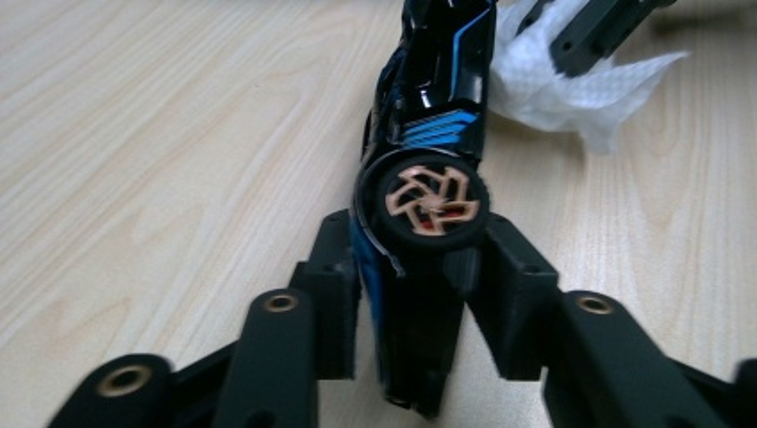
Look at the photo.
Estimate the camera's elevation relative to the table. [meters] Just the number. 0.124
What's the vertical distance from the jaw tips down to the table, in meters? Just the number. 0.026
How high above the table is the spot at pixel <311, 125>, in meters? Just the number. 0.000
